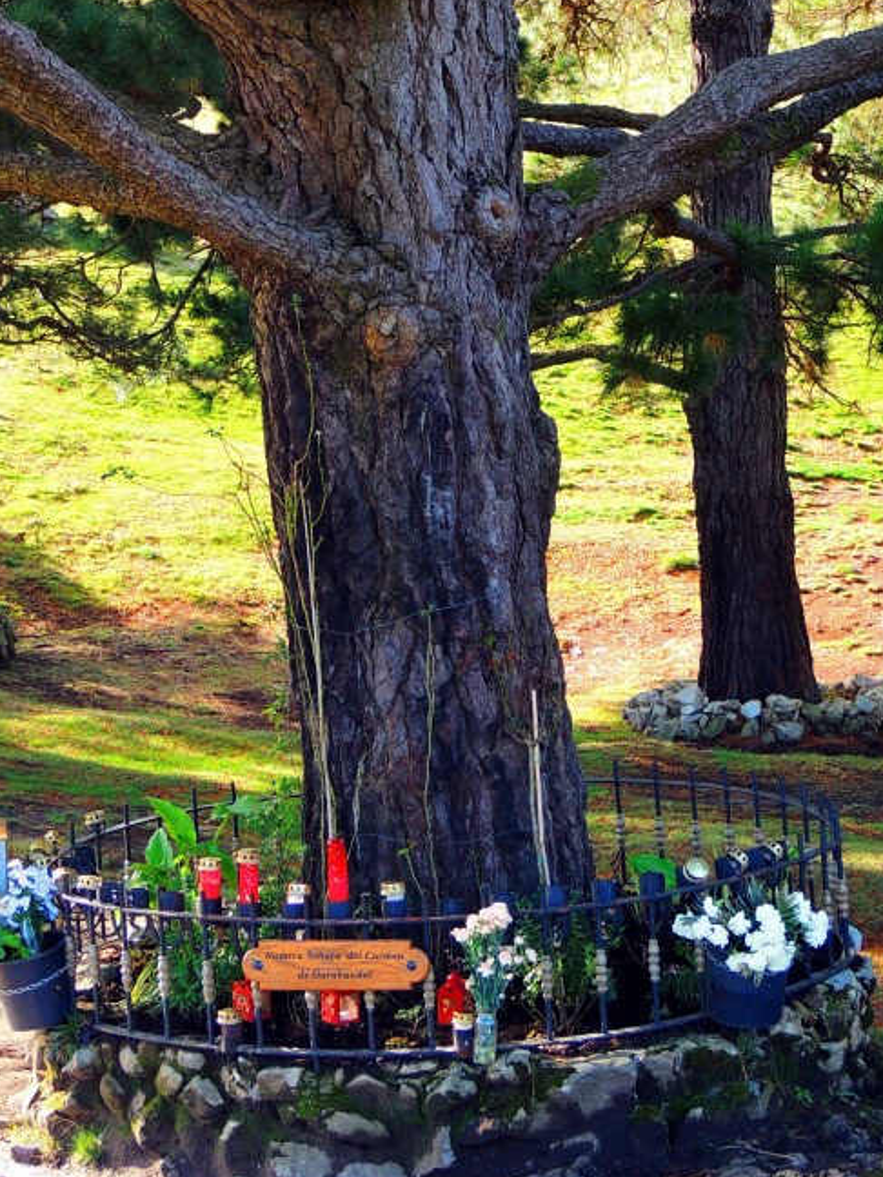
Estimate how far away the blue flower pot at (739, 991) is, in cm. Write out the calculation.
Opposite edges: (702, 993), (786, 993)
Real size ≈ 21.3 cm
Apparent size = 786 − 702 = 84 px
Focal length ≈ 1920 px
Depth = focal length × real size / apparent size = 1920 × 21.3 / 84 = 486.9 cm
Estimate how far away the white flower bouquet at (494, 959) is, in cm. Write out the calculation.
Opposite edges: (468, 915), (498, 1010)
Real size ≈ 25.0 cm
Apparent size = √((498 − 468)² + (1010 − 915)²) = 100 px
Depth = focal length × real size / apparent size = 1920 × 25.0 / 100 = 480.0 cm
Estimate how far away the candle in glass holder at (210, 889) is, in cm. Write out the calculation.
Opposite edges: (210, 857), (210, 913)
Real size ≈ 15.3 cm
Apparent size = 913 − 857 = 56 px
Depth = focal length × real size / apparent size = 1920 × 15.3 / 56 = 524.6 cm
